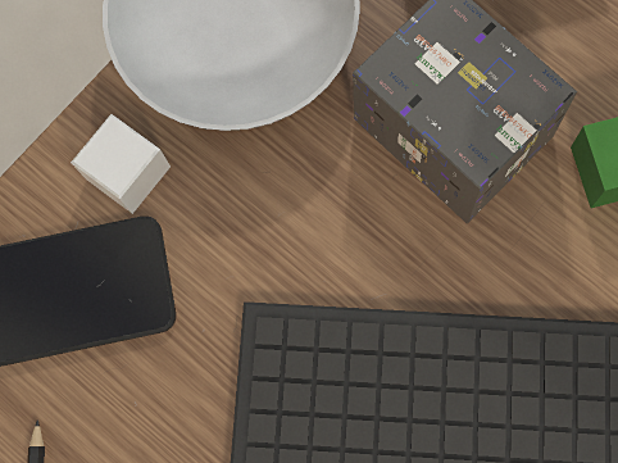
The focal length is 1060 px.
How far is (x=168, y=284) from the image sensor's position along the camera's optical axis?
25.79 inches

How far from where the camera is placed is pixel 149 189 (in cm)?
67.1

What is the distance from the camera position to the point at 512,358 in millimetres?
625

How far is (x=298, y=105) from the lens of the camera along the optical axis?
2.076 ft

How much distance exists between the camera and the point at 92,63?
1366 millimetres

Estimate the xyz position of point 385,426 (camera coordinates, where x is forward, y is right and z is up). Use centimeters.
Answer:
(61.9, 4.4, -11.3)

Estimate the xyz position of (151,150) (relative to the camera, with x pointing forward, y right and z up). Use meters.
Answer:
(0.643, -0.094, 0.049)

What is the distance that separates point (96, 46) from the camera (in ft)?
4.497

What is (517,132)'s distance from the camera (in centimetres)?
58.9

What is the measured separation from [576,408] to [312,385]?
15.5 centimetres

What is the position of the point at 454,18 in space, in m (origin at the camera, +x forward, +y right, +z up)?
(0.607, 0.083, 0.122)

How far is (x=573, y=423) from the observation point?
0.616 meters

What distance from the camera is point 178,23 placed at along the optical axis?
69.7 centimetres
